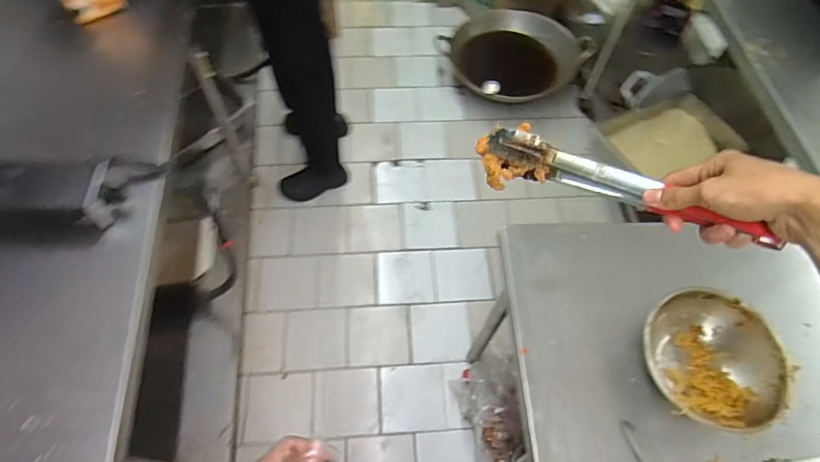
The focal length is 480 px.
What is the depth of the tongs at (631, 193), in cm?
50.4
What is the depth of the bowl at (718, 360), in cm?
69.6
